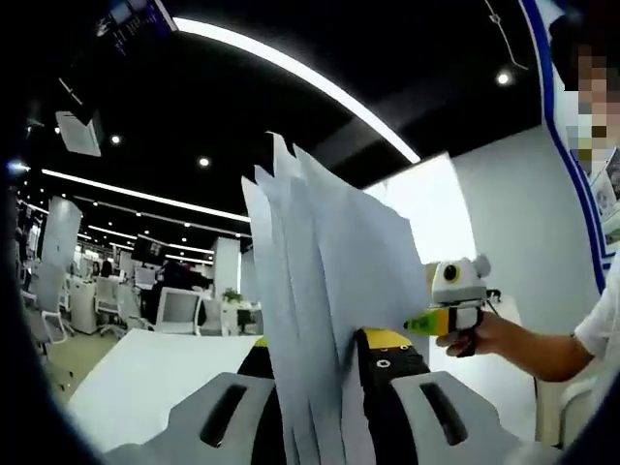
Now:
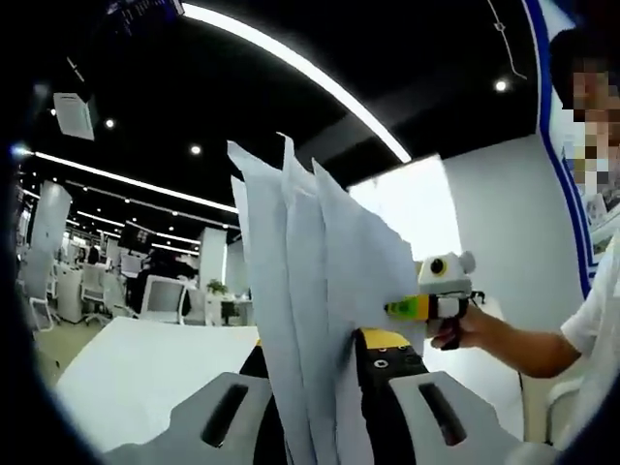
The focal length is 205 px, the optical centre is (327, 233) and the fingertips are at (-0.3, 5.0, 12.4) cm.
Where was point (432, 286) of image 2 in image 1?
[446, 293]
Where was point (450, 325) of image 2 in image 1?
[466, 332]
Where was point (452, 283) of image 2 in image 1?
[467, 290]
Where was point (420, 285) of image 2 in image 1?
[434, 291]
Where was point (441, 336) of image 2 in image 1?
[457, 344]
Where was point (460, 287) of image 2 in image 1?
[475, 294]
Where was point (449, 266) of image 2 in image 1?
[462, 272]
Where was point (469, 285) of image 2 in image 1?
[484, 290]
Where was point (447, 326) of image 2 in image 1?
[463, 335]
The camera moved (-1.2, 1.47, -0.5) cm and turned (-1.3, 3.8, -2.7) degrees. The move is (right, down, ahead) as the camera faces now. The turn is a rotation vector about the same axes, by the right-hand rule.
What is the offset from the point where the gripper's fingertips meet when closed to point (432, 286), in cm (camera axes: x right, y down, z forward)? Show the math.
Same point in image 1: (446, 293)
Lens distortion: too large to triangulate
Depth ≈ 27.4 cm
Right of the camera ≈ 15.9 cm
Down from the camera ≈ 8.0 cm
From the fingertips = (right, down, depth) − fingertips = (15.9, 8.0, 27.4) − (-0.3, 5.0, 12.4) = (16.2, 3.0, 15.0) cm
Would the fingertips close on that exact spot? no
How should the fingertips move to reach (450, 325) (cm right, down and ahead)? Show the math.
Same point in image 1: (466, 332)
Lens distortion: too large to triangulate
Depth ≈ 25.1 cm
Right of the camera ≈ 19.1 cm
Down from the camera ≈ 14.2 cm
From the fingertips = (right, down, depth) − fingertips = (19.1, 14.2, 25.1) − (-0.3, 5.0, 12.4) = (19.4, 9.2, 12.7) cm
Would the fingertips close on that exact spot? no
